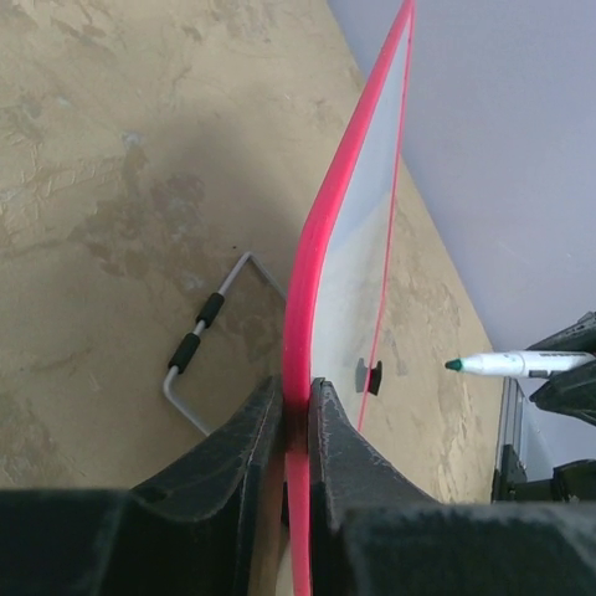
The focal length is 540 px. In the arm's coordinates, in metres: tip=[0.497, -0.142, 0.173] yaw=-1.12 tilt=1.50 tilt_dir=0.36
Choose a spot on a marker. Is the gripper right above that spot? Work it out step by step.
Marker: at (519, 363)
Going straight down, the gripper lands at: (19, 490)
Error right in the image ~ 0.074 m
Error up in the image ~ 0.026 m
Image right, in the arm's axes = (cos(yaw), sin(yaw)) = (cos(-1.12), sin(-1.12)) = (0.436, -0.900)
Image up, in the arm's axes = (-sin(yaw), cos(yaw)) = (0.900, 0.436)
Move = error right * image right + error up * image up = 0.074 * (0.436, -0.900) + 0.026 * (0.900, 0.436) = (0.056, -0.055) m
New position = tip + move = (0.497, -0.142) + (0.056, -0.055) = (0.553, -0.197) m
Length of the move = sqrt(0.056**2 + (-0.055)**2) = 0.078 m
Lined up (within 0.02 m)? 0.078 >= 0.02, so no
